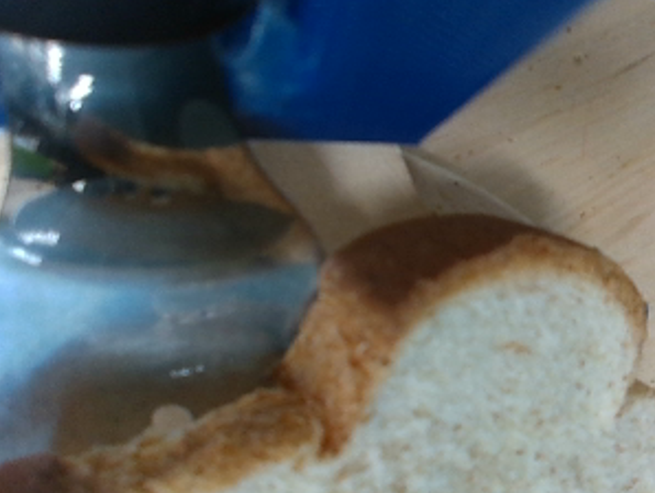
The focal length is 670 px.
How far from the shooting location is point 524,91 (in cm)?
12.9

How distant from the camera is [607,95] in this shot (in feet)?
0.433

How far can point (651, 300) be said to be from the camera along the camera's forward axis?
5.71 inches

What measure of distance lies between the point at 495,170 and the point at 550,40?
0.026 metres

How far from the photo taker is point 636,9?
12.9cm

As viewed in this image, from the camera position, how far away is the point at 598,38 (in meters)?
0.129

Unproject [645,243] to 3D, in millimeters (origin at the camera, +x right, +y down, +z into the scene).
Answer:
(67, -1, 141)

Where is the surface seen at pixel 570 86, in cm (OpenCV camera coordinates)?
(4.7, -3.1, 13.0)

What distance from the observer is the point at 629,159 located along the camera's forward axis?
136 mm

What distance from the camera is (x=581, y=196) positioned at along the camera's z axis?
136 millimetres

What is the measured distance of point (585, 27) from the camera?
0.128 metres

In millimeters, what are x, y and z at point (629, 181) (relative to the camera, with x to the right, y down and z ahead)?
(62, -13, 137)

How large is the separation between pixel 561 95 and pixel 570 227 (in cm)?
2.7

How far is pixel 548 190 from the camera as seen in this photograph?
135 millimetres

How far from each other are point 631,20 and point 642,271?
0.051 meters
